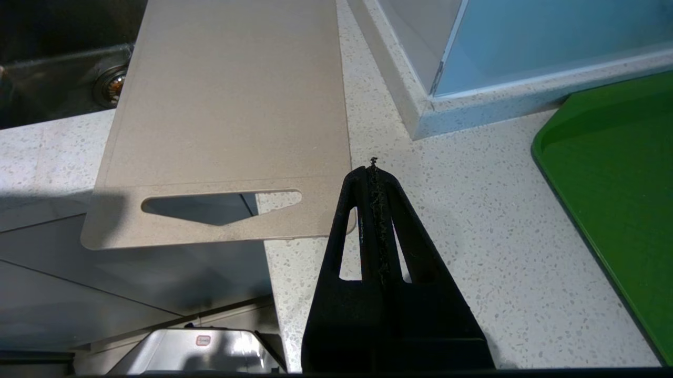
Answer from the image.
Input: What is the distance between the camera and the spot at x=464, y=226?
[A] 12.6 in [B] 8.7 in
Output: A
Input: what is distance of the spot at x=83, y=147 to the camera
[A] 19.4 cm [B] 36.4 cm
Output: B
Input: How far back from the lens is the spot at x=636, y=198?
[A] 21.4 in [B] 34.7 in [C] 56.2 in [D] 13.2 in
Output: D
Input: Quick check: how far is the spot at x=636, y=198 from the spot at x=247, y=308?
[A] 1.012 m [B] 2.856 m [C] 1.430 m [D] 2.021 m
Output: A
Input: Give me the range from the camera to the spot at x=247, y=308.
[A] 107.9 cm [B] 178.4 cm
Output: A
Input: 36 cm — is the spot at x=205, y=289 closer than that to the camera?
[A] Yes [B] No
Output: B
